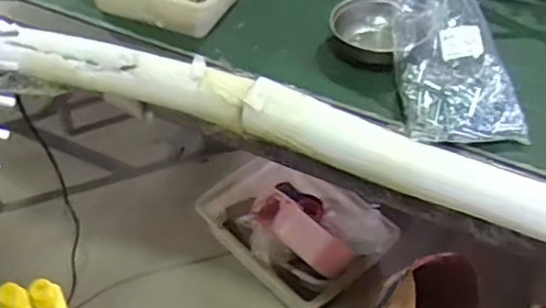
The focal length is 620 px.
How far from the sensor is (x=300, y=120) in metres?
0.859

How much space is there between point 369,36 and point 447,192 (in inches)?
13.76

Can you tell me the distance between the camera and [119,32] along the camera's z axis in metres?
0.994

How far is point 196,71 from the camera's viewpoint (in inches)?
35.53

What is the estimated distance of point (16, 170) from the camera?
193.6 centimetres

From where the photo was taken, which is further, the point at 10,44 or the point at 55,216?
the point at 55,216

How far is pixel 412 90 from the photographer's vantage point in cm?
86.9

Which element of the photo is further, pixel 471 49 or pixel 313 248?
pixel 313 248

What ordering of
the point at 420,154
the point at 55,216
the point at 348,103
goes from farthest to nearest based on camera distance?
the point at 55,216 > the point at 348,103 > the point at 420,154

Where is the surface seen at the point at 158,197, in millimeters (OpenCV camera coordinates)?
(-407, 155, 2166)

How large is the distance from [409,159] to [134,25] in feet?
1.639

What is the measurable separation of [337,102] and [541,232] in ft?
1.057

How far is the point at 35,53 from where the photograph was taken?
0.924 m

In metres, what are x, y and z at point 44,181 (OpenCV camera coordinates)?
(-0.741, 0.091, 1.979)

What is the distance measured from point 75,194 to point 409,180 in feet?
4.878

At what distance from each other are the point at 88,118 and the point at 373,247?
103.8 centimetres

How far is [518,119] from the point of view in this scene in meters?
0.848

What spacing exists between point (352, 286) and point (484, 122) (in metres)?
0.866

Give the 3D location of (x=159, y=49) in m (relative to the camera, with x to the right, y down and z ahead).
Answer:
(-0.177, -0.161, 0.965)

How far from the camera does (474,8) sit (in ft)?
2.804

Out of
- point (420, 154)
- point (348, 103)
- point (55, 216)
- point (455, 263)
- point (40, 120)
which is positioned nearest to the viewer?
point (420, 154)

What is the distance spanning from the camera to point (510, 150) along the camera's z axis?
0.844 metres

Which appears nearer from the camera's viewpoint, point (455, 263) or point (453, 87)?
point (453, 87)
